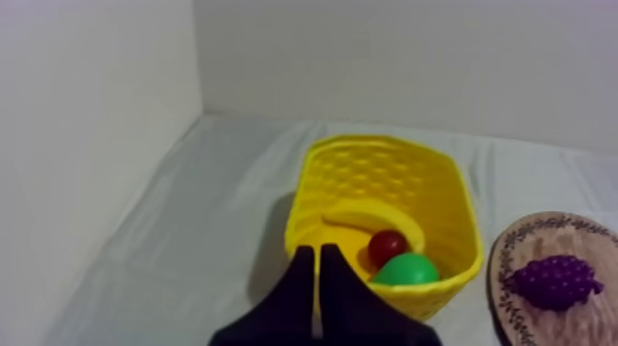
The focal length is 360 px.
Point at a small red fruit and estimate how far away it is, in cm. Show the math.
Pixel: (386, 245)
Edge pixels: (369, 256), (403, 236)
Span in pixels = sqrt((403 - 369)**2 + (256 - 236)**2) = 39 px
Actual span ~ 4.5 cm
Distance = focal length * actual span / span in pixels = 360 * 4.5 / 39 = 41.5 cm
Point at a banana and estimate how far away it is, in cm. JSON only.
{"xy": [368, 215], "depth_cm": 45.6}
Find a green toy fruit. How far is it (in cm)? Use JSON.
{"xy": [406, 271], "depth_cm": 32.8}
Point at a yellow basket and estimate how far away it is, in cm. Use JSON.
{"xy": [454, 198], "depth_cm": 38.0}
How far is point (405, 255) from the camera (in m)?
0.350
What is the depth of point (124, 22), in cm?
43.2
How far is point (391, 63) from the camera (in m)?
0.620
